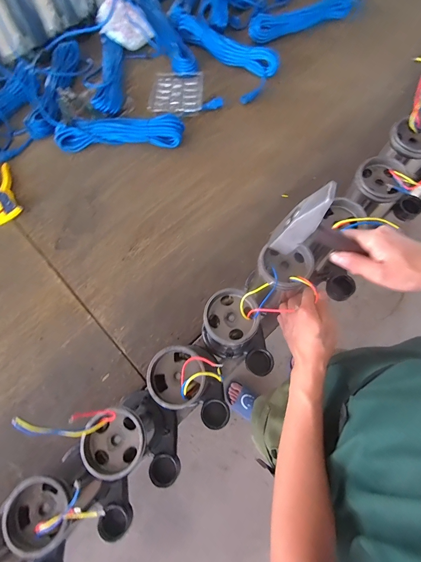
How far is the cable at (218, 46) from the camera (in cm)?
88.1
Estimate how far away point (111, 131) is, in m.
0.762
